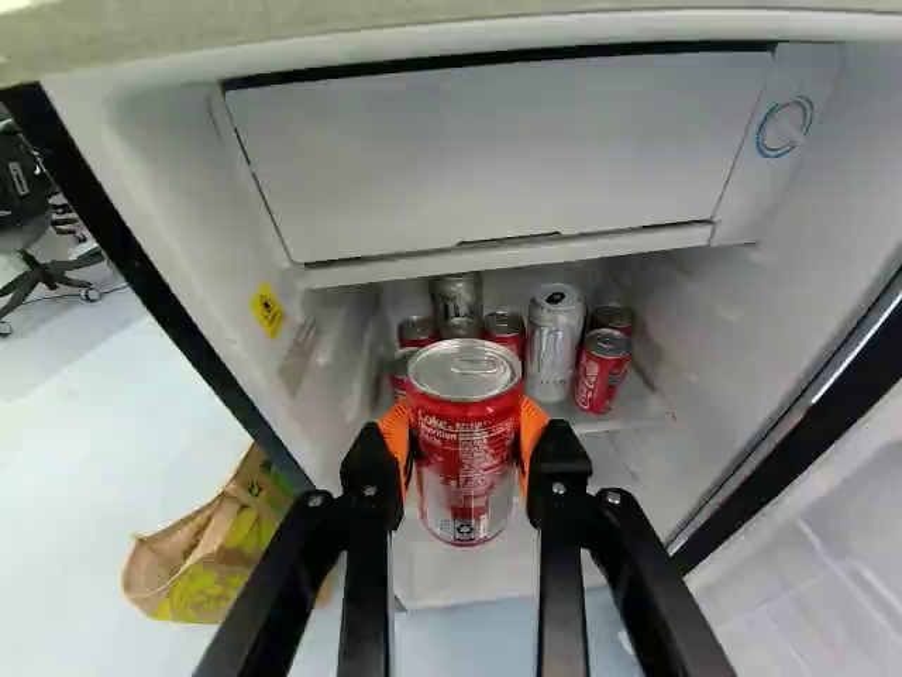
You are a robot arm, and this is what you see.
Measured along its longest side, the tall silver can at x=554, y=343 is about 160 millimeters.
Of the two, the small red can at x=464, y=478 and the open fridge, the farther is the open fridge.
The estimated width of the small red can at x=464, y=478 is 44 millimeters.
The width across the tall silver can at x=554, y=343 works out to 57 millimeters.
The longest visible dimension of the small red can at x=464, y=478 is 111 millimeters.
From the viewpoint of this photo, the tall silver can at x=554, y=343 is 396 millimeters away.
